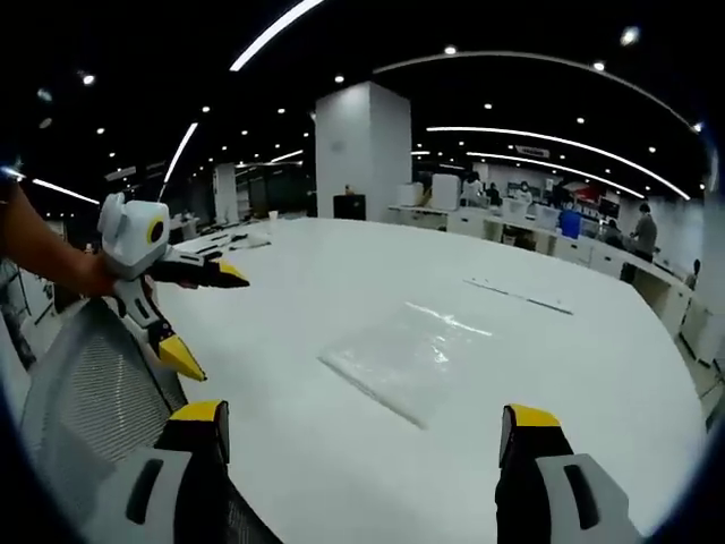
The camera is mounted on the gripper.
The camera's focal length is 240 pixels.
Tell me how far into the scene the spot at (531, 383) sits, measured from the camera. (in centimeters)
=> roughly 24.0 cm
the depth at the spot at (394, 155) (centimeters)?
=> roughly 275.5 cm
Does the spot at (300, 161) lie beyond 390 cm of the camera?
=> yep
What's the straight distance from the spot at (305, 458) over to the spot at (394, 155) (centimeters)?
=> roughly 324.2 cm
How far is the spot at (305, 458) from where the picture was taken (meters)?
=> roughly 0.174 m
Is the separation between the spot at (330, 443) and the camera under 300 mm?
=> yep
